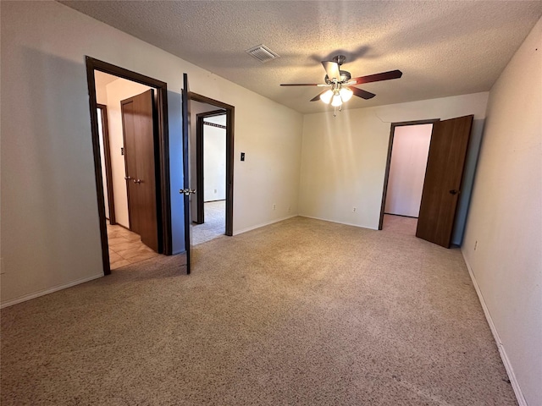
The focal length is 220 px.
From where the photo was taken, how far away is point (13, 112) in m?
1.71

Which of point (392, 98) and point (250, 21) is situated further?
point (392, 98)

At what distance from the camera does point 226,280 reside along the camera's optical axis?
2387 millimetres

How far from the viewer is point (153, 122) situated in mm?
2721

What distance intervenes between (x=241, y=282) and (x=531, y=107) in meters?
2.89

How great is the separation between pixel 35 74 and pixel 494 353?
3.97 m

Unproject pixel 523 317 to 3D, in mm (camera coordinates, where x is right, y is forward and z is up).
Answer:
(1536, 1364, -697)

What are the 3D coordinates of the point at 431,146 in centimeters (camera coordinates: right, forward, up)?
(274, 384, 96)

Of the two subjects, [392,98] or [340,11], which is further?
[392,98]

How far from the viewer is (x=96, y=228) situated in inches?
88.4

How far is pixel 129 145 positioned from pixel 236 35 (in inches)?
87.0

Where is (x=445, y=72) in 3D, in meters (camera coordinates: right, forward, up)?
(2.13, 2.75, 1.60)

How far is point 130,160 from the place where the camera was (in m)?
3.29

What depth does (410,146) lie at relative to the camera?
19.1ft

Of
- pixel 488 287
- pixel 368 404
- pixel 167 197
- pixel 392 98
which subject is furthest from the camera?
pixel 392 98

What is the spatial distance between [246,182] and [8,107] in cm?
279

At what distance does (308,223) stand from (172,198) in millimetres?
2894

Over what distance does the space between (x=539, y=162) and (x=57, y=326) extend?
3545 mm

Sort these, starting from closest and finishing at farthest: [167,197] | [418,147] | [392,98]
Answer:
1. [167,197]
2. [392,98]
3. [418,147]

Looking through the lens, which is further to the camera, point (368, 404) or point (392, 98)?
point (392, 98)

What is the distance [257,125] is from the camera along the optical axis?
4016 millimetres

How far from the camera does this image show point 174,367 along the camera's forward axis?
1.36 m

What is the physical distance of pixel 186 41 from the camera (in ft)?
7.57
